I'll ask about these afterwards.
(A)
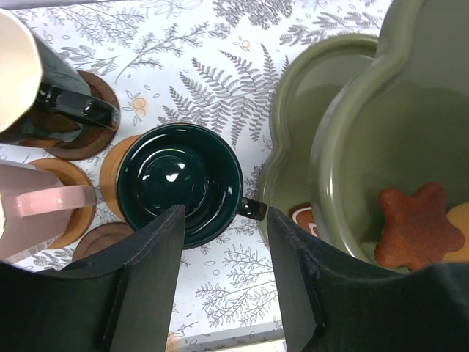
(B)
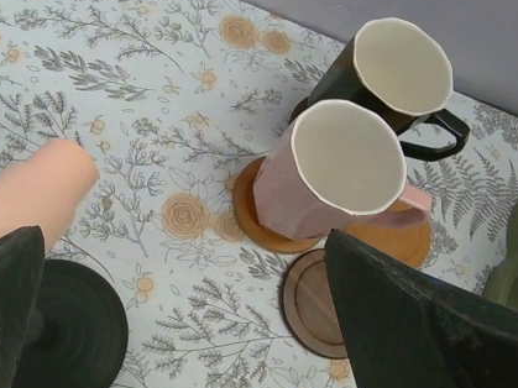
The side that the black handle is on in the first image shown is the left.
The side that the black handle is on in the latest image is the right.
